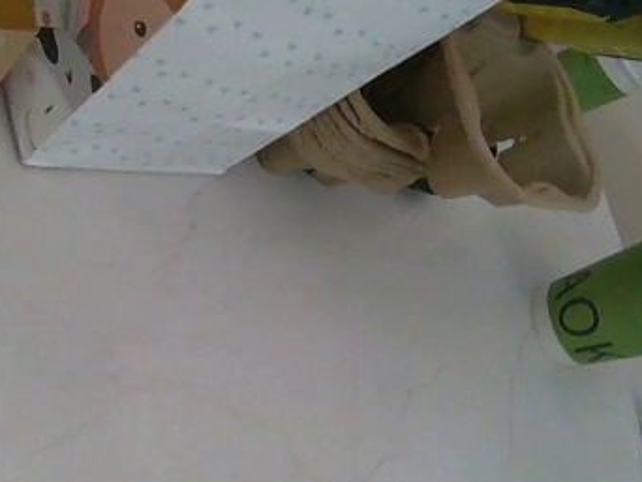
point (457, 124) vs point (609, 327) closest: point (457, 124)
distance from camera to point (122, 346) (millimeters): 291
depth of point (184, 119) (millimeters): 290
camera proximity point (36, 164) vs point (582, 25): point (36, 164)
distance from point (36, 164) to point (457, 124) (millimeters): 180
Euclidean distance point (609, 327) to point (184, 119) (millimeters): 365
